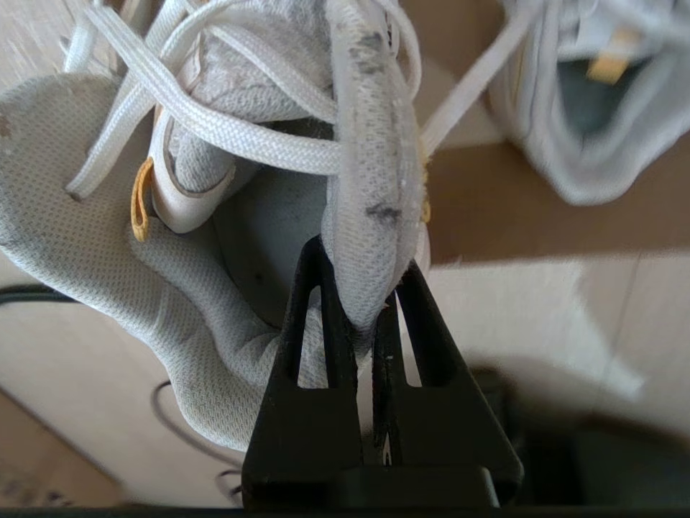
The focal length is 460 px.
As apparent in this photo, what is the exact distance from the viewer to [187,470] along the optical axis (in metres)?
0.971

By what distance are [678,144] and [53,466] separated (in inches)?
45.87

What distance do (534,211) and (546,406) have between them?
1.223 feet

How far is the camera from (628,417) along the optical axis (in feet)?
1.753

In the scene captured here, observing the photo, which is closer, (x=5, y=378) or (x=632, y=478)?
(x=632, y=478)

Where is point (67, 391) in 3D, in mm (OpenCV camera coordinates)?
(-511, 244, 814)

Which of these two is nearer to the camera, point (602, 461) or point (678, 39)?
point (678, 39)

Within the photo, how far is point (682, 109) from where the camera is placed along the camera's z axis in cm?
20.4

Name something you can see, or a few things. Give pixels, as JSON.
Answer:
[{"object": "shoe", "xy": [154, 288]}]

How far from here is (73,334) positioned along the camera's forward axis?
66.2cm

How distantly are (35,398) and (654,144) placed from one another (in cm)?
104.6

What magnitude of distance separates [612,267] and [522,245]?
209 mm

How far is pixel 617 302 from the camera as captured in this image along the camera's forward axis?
1.416ft

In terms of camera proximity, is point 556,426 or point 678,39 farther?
point 556,426

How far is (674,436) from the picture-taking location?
54.0 centimetres

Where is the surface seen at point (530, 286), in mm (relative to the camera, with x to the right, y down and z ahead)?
(170, 25, 437)

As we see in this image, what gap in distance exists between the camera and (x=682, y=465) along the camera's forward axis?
0.484m

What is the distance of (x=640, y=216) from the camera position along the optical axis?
246 mm
